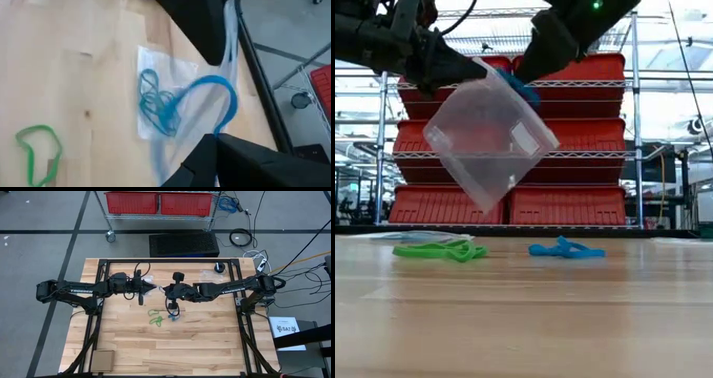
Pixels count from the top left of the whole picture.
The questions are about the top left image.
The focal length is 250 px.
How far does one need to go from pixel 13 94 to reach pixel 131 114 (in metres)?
0.137

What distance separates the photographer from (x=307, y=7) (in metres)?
2.965

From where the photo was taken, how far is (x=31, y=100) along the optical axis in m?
0.300

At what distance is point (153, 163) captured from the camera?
1.033 feet

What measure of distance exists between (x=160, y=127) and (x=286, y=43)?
7.366 feet

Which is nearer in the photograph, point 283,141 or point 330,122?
point 283,141

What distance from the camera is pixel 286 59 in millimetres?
2069

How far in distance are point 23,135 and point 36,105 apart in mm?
39

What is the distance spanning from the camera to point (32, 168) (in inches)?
10.33

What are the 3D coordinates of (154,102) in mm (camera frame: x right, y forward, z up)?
(-15, 367, -13)

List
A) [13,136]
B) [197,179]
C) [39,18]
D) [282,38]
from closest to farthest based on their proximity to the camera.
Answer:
[197,179], [13,136], [39,18], [282,38]

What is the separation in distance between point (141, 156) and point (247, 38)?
0.372m

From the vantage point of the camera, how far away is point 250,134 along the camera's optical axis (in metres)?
0.410

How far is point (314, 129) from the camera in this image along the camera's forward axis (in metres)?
1.686

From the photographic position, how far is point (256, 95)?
1.560 ft

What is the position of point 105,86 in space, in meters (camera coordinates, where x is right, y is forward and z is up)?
(-0.082, 0.350, 0.010)

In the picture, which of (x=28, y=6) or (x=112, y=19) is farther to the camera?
(x=112, y=19)
